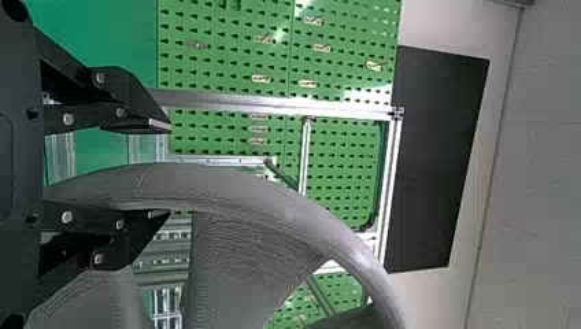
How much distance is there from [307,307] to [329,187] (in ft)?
2.005

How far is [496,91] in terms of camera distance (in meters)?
1.695

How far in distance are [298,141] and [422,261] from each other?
108.6 centimetres

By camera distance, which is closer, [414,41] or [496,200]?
[414,41]

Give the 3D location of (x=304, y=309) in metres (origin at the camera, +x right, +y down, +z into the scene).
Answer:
(0.074, 0.697, 1.441)

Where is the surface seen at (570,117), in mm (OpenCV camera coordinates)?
(1421, -250, 1484)

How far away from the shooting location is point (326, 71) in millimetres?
1260

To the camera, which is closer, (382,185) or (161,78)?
(382,185)

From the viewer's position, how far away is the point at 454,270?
1.847 m

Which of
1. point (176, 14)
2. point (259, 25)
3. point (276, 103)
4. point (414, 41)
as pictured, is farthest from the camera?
point (414, 41)

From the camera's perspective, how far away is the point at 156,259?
14.83 inches

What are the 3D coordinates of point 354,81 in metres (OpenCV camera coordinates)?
(0.285, -0.375, 1.304)

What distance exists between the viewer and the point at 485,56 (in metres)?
1.635

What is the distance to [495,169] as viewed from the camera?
178.9 cm

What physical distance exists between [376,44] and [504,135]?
1.055m

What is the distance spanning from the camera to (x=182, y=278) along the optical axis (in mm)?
393

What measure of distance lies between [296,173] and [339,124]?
0.953 feet

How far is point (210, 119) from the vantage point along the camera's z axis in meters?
1.158

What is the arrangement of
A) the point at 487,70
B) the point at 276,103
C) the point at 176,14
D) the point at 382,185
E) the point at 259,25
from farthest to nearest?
the point at 487,70, the point at 259,25, the point at 176,14, the point at 382,185, the point at 276,103

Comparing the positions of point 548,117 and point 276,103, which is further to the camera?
point 548,117

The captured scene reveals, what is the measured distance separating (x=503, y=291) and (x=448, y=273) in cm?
31.1

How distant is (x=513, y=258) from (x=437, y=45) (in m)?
1.297

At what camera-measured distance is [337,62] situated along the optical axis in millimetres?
1268
